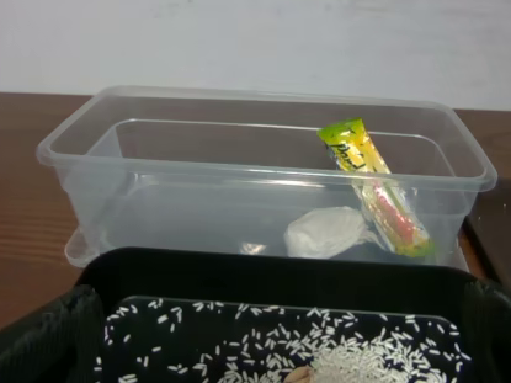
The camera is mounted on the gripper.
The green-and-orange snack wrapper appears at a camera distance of 342 mm.
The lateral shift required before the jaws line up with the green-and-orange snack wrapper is 55 mm to the right.
